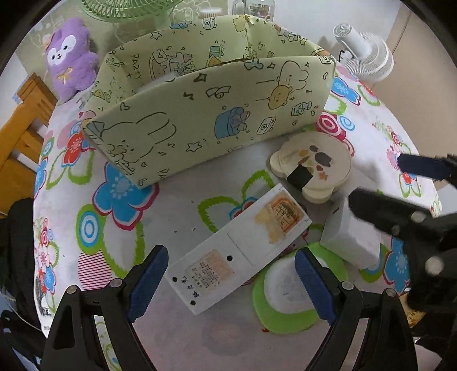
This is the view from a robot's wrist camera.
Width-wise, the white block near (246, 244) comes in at 43 millimeters.
